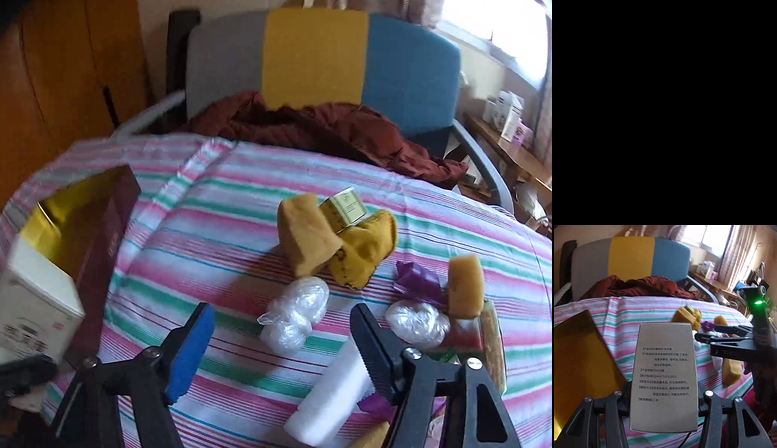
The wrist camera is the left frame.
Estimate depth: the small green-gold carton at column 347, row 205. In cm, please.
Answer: 19.9 centimetres
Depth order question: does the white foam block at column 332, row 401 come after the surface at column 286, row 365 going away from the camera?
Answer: nope
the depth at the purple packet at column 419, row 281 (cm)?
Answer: 18.0 centimetres
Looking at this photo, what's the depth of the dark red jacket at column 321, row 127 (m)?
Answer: 0.442 metres
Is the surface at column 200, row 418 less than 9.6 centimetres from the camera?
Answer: nope
